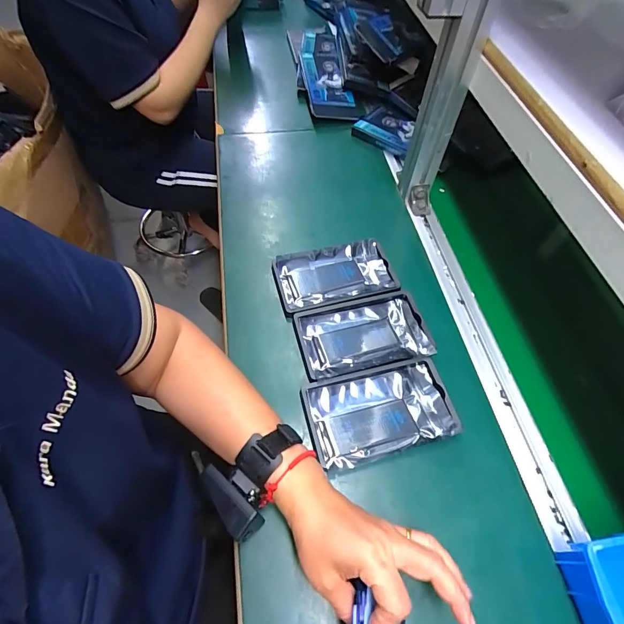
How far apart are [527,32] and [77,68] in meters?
0.75

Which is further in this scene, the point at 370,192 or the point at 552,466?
the point at 370,192

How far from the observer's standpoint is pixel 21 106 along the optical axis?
40.75 inches

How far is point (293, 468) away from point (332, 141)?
586 mm

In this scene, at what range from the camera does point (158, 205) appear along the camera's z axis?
3.343ft

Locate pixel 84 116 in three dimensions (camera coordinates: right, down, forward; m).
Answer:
(-0.507, -0.435, 0.840)

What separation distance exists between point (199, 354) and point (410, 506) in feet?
0.85

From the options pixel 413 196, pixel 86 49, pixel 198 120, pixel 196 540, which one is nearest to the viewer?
pixel 196 540

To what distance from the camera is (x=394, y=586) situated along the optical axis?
27.4cm

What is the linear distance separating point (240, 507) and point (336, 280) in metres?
0.30

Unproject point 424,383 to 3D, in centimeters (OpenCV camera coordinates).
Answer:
(13.1, 8.3, 43.8)

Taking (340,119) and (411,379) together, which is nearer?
(411,379)

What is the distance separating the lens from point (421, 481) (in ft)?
1.28

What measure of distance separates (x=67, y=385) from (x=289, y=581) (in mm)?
262

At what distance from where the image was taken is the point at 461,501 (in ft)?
1.25

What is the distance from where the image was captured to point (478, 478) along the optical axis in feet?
1.29

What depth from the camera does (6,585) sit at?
0.593 feet

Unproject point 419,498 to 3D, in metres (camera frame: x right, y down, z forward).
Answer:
(0.110, 0.190, 0.383)

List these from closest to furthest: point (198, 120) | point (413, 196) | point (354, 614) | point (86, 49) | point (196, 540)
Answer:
point (354, 614)
point (196, 540)
point (413, 196)
point (86, 49)
point (198, 120)

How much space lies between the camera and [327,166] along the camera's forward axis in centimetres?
66.1

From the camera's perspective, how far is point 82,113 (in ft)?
2.74

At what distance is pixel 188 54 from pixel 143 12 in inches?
8.85

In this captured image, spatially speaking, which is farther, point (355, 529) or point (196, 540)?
point (196, 540)
